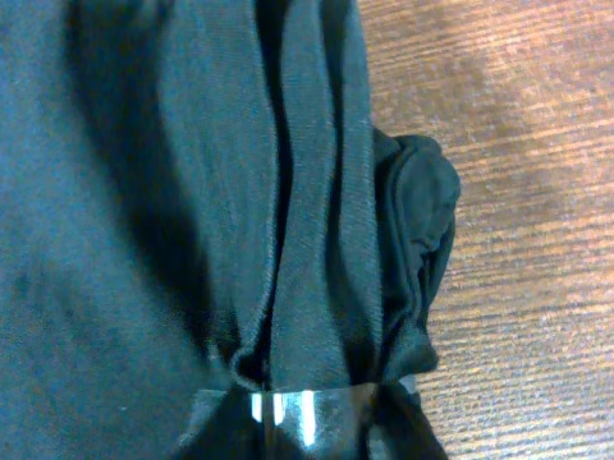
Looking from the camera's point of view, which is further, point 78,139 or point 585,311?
point 78,139

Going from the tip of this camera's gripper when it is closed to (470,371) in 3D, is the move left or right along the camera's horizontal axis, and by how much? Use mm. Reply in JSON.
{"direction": "right", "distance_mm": 44}

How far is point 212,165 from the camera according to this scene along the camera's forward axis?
11.9cm

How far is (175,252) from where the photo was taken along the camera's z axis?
126 mm

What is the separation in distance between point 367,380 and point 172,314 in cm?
6.5

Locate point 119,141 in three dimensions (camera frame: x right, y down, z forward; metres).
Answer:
(-0.061, -0.029, 0.136)

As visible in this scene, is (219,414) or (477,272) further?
(477,272)

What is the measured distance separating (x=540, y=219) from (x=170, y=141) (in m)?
0.12

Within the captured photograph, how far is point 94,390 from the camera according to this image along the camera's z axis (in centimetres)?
12.8

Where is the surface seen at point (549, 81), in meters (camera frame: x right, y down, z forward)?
(0.082, -0.050, 0.136)

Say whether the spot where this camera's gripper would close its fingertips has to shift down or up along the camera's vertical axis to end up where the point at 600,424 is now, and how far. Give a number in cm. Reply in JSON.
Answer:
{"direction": "down", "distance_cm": 1.8}

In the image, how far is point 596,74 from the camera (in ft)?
0.44

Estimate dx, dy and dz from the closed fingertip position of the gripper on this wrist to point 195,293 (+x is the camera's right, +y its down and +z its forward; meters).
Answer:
(-0.035, -0.016, 0.025)

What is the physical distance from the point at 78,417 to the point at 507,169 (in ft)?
0.51

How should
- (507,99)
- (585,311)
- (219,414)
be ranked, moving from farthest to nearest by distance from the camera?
1. (507,99)
2. (585,311)
3. (219,414)

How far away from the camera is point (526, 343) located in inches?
4.60

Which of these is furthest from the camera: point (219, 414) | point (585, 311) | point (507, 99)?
point (507, 99)

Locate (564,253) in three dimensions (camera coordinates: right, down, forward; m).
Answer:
(0.077, 0.007, 0.121)

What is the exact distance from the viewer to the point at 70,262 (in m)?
0.13

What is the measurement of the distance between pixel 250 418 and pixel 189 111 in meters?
0.09

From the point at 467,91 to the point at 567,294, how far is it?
0.07 meters

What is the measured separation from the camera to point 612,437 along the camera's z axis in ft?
0.35

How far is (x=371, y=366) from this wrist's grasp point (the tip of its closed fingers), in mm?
19

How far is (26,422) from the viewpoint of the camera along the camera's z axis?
0.13 meters

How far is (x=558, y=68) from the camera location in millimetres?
137
